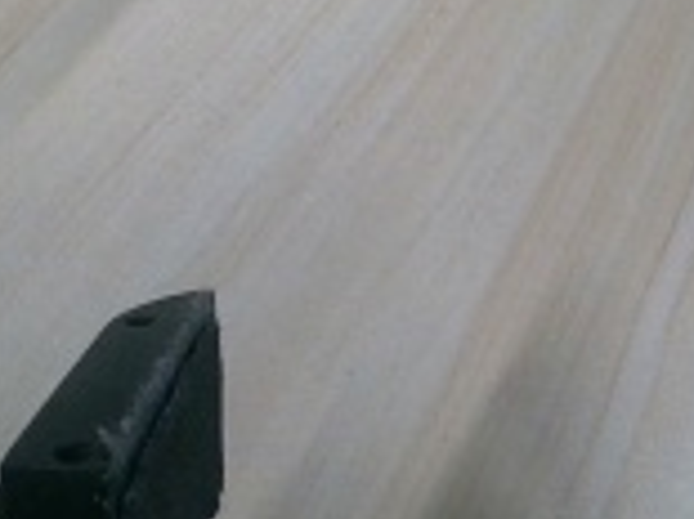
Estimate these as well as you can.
the surface at (548, 261) further than 220 millimetres from cam
Answer:
No
Looking at this photo, what's the depth of the surface at (494, 516), in mm? A rough figure will do. Write numbers in words.
Answer:
One hundred thirty millimetres
What's the length of the vector from the surface at (494, 516) to the surface at (329, 181), in mm? A rough figure will do. Write numbers in words.
Answer:
Fifty-seven millimetres
What depth would a depth sensor at the camera report for the surface at (535, 114), in mm? A rough figure will do. Write numbers in words.
Answer:
One hundred sixty-two millimetres
What's the distance from my viewpoint to the surface at (181, 216), in mm? A rough figure will do. Write numbers in words.
Answer:
One hundred forty-seven millimetres
